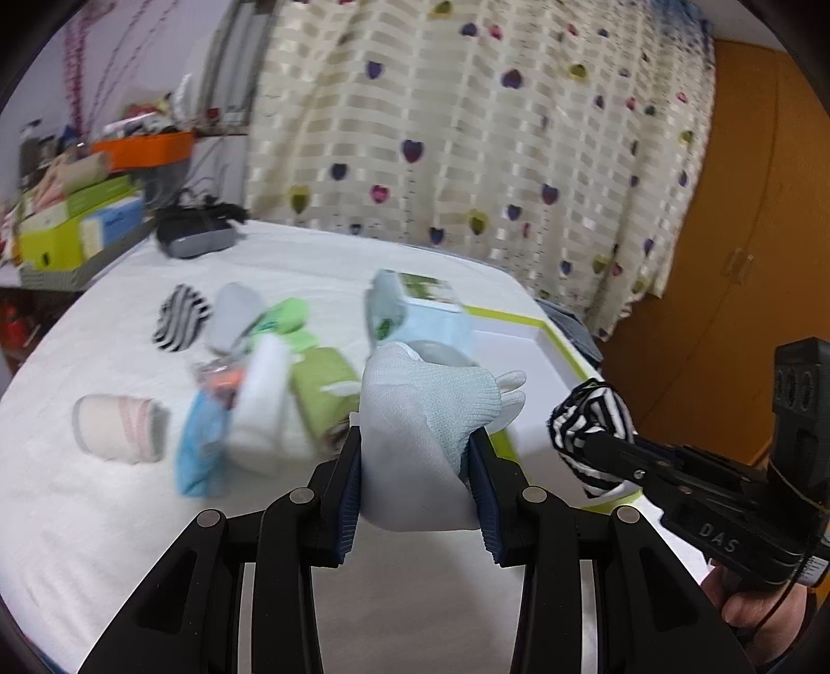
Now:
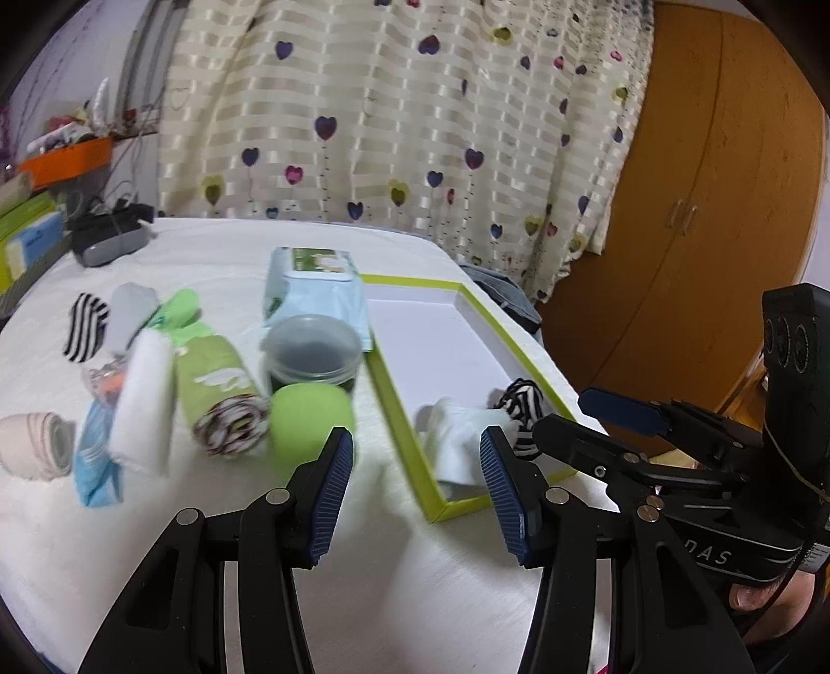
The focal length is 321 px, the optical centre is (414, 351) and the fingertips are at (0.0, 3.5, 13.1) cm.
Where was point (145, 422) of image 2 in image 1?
[266, 423]
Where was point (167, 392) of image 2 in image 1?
[283, 396]
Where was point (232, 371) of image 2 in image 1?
[359, 384]
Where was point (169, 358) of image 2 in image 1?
[287, 363]
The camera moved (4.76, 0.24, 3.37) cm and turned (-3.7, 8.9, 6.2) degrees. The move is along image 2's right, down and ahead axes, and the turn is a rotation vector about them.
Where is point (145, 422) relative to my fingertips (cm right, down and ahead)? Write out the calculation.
Same point in image 1: (266, 423)
Lens distortion: too large to triangulate
Depth ≈ 13.9 cm
Right of the camera ≈ -16.3 cm
Down from the camera ≈ 4.3 cm
From the fingertips = (right, down, depth) - fingertips = (-16.3, 4.3, 13.9) - (0.0, 3.5, 13.1) = (-16.3, 0.8, 0.8) cm
Between the fingers? no
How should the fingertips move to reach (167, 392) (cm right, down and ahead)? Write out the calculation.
Same point in image 1: (283, 396)
Lens distortion: too large to triangulate
Depth ≈ 17.1 cm
Right of the camera ≈ -17.0 cm
Down from the camera ≈ 2.9 cm
From the fingertips = (right, down, depth) - fingertips = (-17.0, 2.9, 17.1) - (0.0, 3.5, 13.1) = (-17.0, -0.6, 4.0) cm
Between the fingers? no
